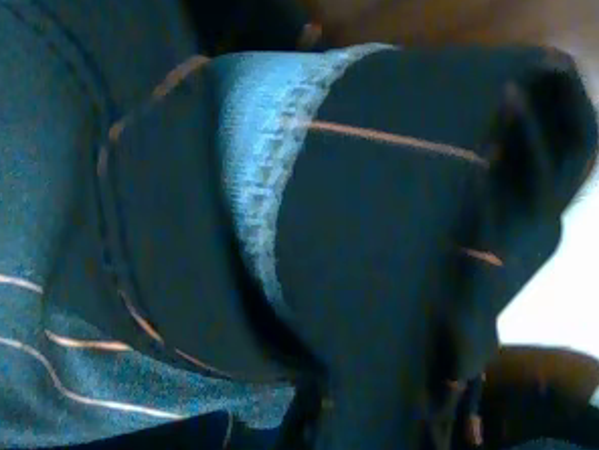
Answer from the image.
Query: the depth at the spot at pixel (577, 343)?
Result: 9.6 centimeters
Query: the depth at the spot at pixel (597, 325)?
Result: 9.4 centimeters
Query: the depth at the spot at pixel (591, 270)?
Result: 8.9 centimeters
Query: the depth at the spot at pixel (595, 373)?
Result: 9.9 centimeters
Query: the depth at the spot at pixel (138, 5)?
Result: 9.9 centimeters
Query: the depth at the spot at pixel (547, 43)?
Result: 7.4 centimeters
